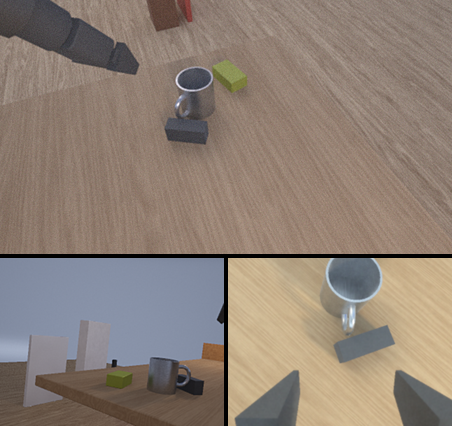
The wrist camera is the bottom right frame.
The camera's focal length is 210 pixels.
Question: Distance of the block seen at (364,344) from the gripper fingertips?
Answer: 17.3 cm

Question: Estimate the distance between the fingertips and the mug.
Answer: 25.0 cm

